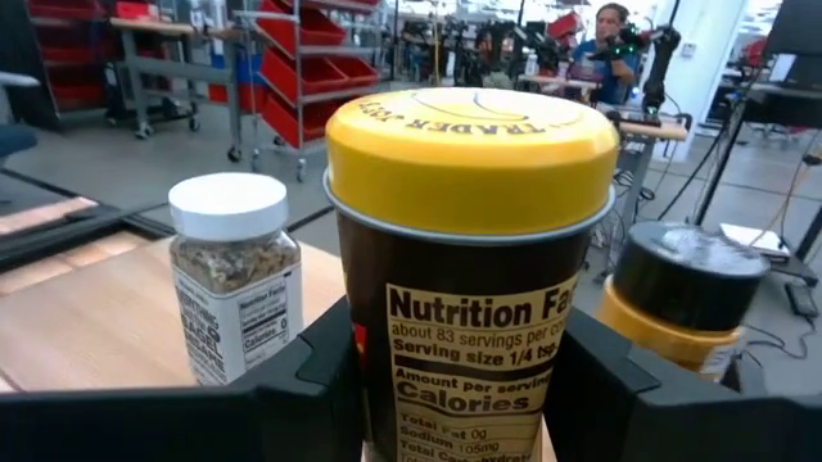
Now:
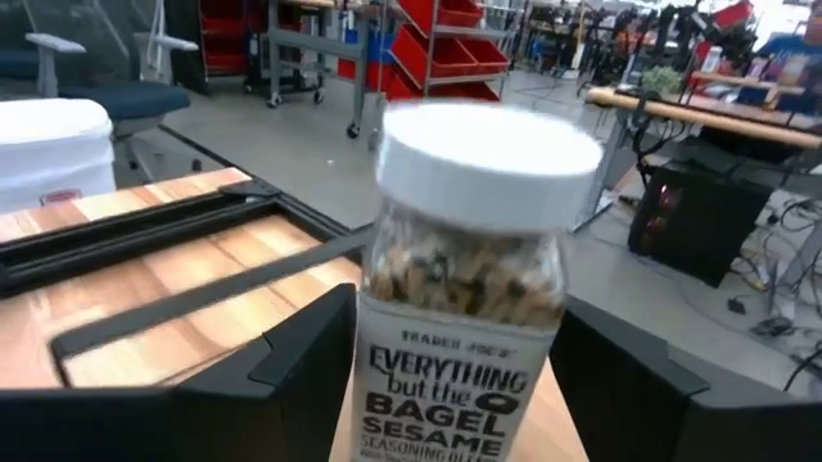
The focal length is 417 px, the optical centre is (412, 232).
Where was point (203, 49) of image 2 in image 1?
[48, 82]
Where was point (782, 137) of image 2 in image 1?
hidden
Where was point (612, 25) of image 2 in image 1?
[474, 35]
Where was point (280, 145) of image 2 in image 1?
[155, 177]
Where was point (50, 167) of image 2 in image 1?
out of view
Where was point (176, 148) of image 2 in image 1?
[29, 193]
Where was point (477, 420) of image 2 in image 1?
moved
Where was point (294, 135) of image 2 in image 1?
[170, 165]
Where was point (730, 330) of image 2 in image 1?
[578, 284]
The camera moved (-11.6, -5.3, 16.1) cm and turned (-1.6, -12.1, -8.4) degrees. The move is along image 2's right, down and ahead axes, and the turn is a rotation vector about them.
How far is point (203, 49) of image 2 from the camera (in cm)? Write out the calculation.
Same point in image 1: (48, 82)
Lens distortion: small
With the camera's turn undone = (48, 82) rotated by (1.6, 12.1, 8.4) degrees = (199, 51)
Parallax in x = 199 − 203 = -4 px, too small to triangulate
Depth ≈ 354.0 cm
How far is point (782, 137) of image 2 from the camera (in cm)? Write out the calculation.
Same point in image 1: hidden, so can't triangulate
Depth ≈ 157.1 cm
